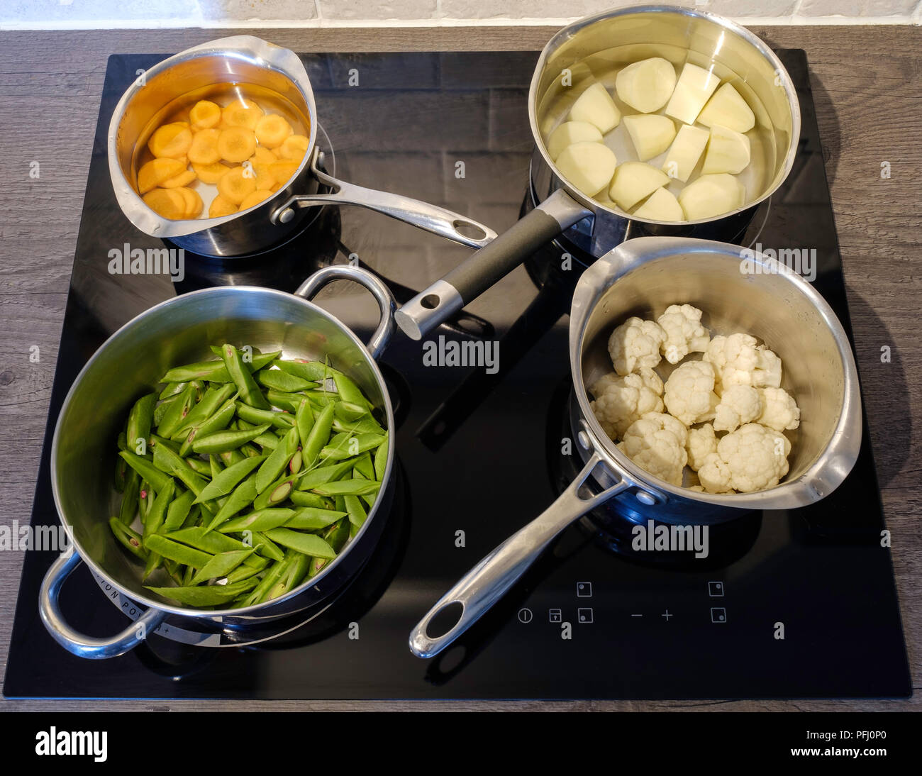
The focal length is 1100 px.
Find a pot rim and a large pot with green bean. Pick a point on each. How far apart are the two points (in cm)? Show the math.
Pot rim: at (304, 582), depth ≈ 70.0 cm
Large pot with green bean: at (222, 459), depth ≈ 75.5 cm
Offset across the image ≈ 9.8 cm
Depth offset = 75.5 − 70.0 = 5.5 cm
Straight-line distance = √(offset across the image² + depth offset²) = √(9.8² + 5.5²) = 11.2 cm
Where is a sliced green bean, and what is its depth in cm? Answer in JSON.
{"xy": [206, 593], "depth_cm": 69.6}
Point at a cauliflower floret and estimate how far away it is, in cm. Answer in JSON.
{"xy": [742, 362], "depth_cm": 75.1}
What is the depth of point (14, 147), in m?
0.903
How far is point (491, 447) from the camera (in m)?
0.772
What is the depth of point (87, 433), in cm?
73.2
